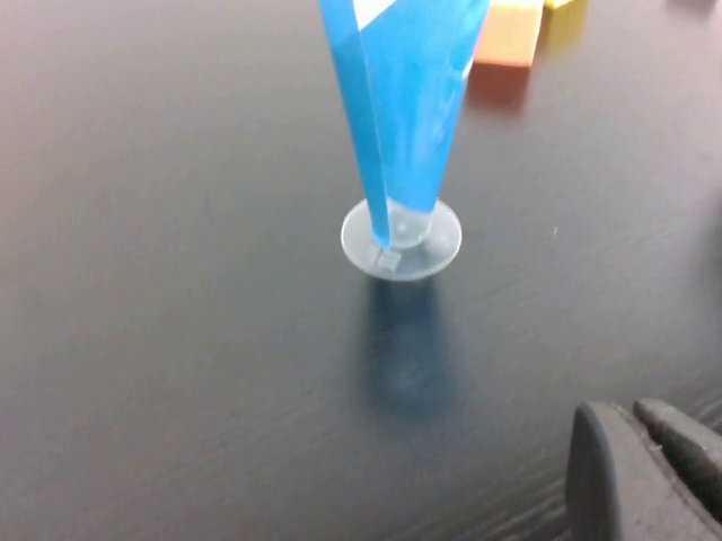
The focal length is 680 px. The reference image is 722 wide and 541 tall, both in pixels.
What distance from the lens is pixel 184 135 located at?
14.25 inches

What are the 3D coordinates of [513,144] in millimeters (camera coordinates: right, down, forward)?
(76, -67, 347)

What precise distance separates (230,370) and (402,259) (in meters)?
0.085

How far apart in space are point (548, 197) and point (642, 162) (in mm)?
54

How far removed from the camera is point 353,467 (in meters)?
0.226

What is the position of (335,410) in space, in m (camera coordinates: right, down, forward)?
(-0.010, 0.047, 0.241)

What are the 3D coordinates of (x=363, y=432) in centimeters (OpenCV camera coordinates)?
(0.0, 5.3, 23.5)

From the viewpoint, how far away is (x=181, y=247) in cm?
30.3

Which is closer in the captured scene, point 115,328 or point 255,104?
point 115,328

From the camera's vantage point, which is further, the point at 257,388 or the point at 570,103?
the point at 570,103

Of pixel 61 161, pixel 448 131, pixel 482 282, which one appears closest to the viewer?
pixel 448 131

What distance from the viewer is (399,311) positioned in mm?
272

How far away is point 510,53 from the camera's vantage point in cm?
39.5

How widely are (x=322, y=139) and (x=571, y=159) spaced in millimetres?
125

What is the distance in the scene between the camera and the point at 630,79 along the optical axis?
38.4 cm

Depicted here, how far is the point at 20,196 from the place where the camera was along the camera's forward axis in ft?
1.088

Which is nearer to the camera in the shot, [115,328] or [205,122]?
[115,328]

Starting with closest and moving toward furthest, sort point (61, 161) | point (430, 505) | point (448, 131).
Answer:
point (430, 505) → point (448, 131) → point (61, 161)

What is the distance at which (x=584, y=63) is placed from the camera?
0.399 m

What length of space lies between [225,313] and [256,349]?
0.024m

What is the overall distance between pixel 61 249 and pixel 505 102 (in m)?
0.236

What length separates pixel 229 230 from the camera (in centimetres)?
30.9

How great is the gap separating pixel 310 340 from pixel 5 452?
11.1 cm
